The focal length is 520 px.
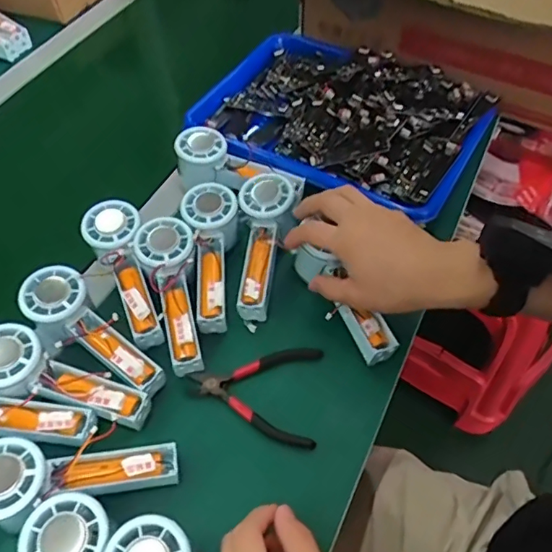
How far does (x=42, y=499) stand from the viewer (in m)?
0.37

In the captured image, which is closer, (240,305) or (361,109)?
(240,305)

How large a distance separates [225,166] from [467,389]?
2.606ft

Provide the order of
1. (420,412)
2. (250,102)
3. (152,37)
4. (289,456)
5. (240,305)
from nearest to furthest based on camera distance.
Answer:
(289,456) < (240,305) < (250,102) < (152,37) < (420,412)

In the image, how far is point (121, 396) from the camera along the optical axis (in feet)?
1.44

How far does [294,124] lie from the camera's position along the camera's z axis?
2.154 feet

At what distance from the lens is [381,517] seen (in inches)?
19.85

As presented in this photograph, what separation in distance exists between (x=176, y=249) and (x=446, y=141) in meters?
0.34

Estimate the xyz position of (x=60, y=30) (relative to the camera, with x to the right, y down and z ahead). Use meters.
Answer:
(-0.364, -0.414, 0.874)

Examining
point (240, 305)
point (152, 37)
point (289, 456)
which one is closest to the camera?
point (289, 456)

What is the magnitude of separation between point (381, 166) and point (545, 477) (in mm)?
601

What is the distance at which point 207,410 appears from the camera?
0.46m

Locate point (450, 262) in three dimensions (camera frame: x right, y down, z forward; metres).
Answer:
(0.135, -0.010, 0.401)

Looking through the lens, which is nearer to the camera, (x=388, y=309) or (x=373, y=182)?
(x=388, y=309)

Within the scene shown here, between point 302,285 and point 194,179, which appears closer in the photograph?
point 302,285

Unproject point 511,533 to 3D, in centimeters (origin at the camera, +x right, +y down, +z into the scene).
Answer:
(22.1, 24.2, 48.7)

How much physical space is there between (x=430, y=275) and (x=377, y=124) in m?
0.29

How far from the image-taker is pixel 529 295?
1.345 ft

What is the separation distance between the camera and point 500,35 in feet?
1.92

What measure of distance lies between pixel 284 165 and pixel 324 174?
0.156 ft

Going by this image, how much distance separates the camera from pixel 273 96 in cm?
70.1

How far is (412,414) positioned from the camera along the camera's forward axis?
122.1 centimetres

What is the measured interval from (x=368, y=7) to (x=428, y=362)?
734mm
